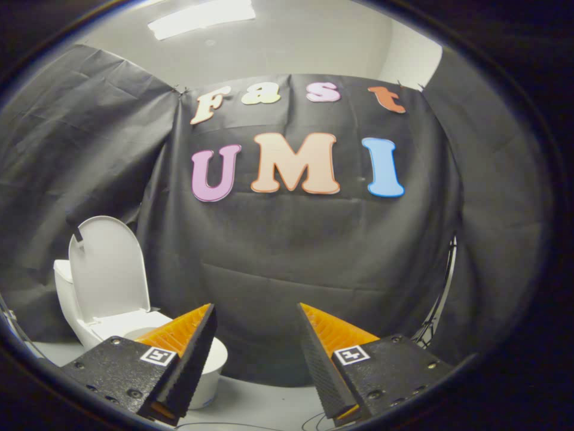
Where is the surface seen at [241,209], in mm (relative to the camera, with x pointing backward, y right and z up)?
(-733, -176, 26)

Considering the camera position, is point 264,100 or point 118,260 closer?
point 118,260

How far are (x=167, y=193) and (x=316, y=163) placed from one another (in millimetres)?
746

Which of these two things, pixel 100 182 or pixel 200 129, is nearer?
pixel 100 182

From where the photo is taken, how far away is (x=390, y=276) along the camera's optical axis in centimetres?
59.1

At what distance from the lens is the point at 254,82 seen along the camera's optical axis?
0.868m

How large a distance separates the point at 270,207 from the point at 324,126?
1.485 feet

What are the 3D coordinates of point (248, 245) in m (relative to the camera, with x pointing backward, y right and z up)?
(-0.702, -0.142, -0.127)

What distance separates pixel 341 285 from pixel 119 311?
2.901 ft

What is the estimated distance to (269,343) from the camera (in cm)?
60.6

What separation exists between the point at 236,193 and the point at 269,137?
11.99 inches

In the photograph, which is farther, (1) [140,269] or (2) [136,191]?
(2) [136,191]

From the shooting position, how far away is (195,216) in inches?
30.49

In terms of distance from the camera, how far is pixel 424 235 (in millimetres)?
591

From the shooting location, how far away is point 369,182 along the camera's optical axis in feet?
2.146

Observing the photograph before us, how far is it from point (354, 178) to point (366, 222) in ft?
0.613

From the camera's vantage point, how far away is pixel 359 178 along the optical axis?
0.664 metres

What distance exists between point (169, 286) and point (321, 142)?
1.016 meters

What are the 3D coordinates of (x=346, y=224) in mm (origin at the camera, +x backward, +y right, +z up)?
(-649, 208, -33)

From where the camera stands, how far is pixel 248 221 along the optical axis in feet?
2.359

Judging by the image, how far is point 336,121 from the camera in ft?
2.338
